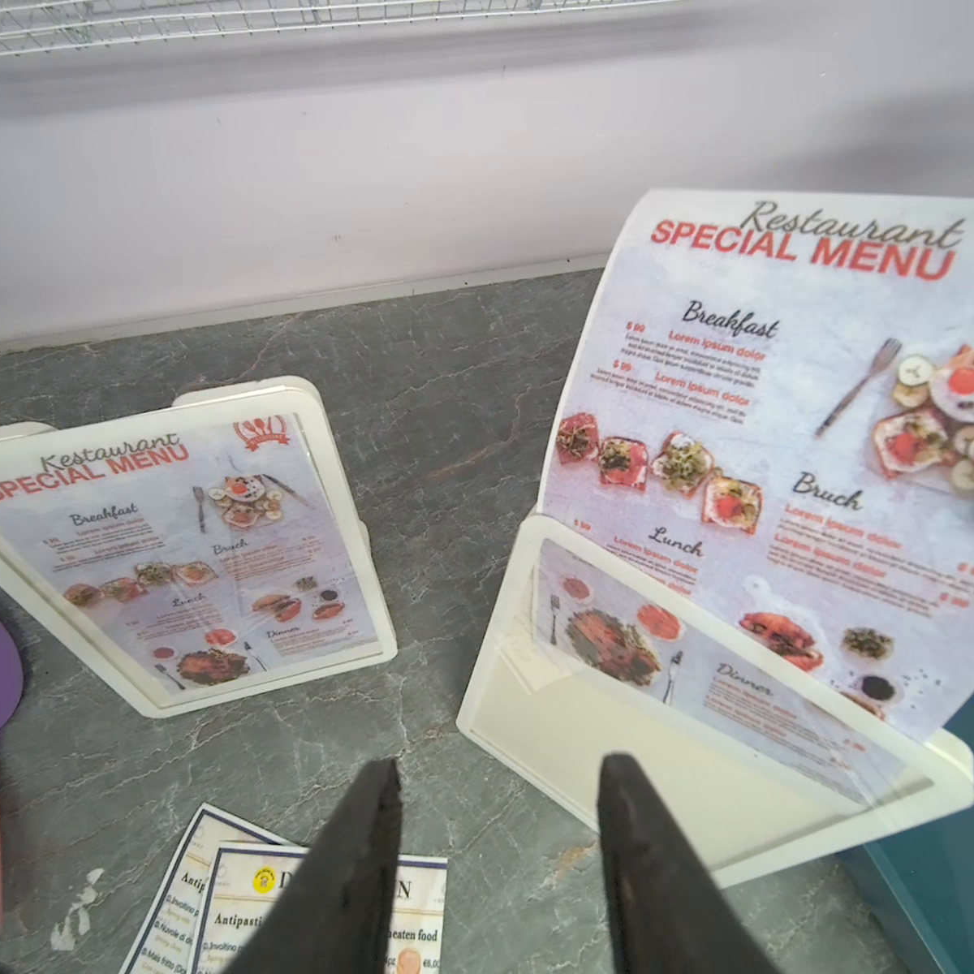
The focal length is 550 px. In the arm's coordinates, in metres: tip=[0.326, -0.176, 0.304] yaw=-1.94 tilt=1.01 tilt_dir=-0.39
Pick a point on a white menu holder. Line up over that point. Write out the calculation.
White menu holder: pixel (549, 715)
Going straight down, the gripper lands at: (468, 817)
Error right in the picture ≈ 0.040 m
Error up in the picture ≈ 0.042 m
Picture right, in the arm's axes = (cos(yaw), sin(yaw)) = (cos(-1.94), sin(-1.94)) = (-0.361, -0.933)
Picture up, in the arm's axes = (-sin(yaw), cos(yaw)) = (0.933, -0.361)
Move = error right × picture right + error up × picture up = 0.040 × (-0.361, -0.933) + 0.042 × (0.933, -0.361) = (0.025, -0.052) m
Goal = tip + move = (0.326, -0.176) + (0.025, -0.052) = (0.351, -0.228) m
Length of the move = √(0.025² + (-0.052)²) = 0.058 m
Lined up already (within 0.02 m)? 0.058 ≥ 0.02, so no
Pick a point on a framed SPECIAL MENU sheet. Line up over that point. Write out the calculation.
Framed SPECIAL MENU sheet: pixel (170, 529)
Going straight down, the gripper lands at: (468, 817)
Error right in the picture ≈ -0.146 m
Error up in the picture ≈ 0.110 m
Picture right, in the arm's axes = (cos(yaw), sin(yaw)) = (cos(-1.94), sin(-1.94)) = (-0.361, -0.933)
Picture up, in the arm's axes = (-sin(yaw), cos(yaw)) = (0.933, -0.361)
Move = error right × picture right + error up × picture up = -0.146 × (-0.361, -0.933) + 0.110 × (0.933, -0.361) = (0.155, 0.097) m
Goal = tip + move = (0.326, -0.176) + (0.155, 0.097) = (0.481, -0.079) m
Length of the move = √(0.155² + 0.097²) = 0.183 m
Lined up already (within 0.02 m)? 0.183 ≥ 0.02, so no
